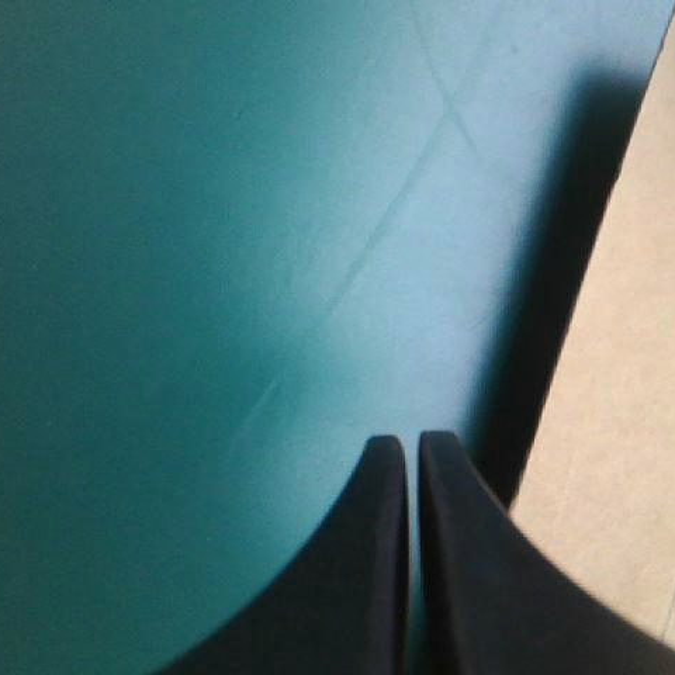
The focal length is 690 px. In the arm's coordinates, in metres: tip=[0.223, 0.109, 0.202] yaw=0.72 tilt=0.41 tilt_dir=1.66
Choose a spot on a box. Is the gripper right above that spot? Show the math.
Box: at (661, 352)
Spot straight below the gripper: (317, 381)
Offset right in the picture ≈ 0.137 m
Offset up in the picture ≈ 0.004 m
Picture right, in the arm's axes = (cos(yaw), sin(yaw)) = (cos(0.72), sin(0.72)) = (0.752, 0.659)
Picture up, in the arm's axes = (-sin(yaw), cos(yaw)) = (-0.659, 0.752)
Move = offset right × picture right + offset up × picture up = 0.137 × (0.752, 0.659) + 0.004 × (-0.659, 0.752) = (0.100, 0.093) m
Goal = tip + move = (0.223, 0.109) + (0.100, 0.093) = (0.323, 0.202) m
Length of the move = √(0.100² + 0.093²) = 0.137 m
Lined up (within 0.02 m)? 0.137 ≥ 0.02, so no
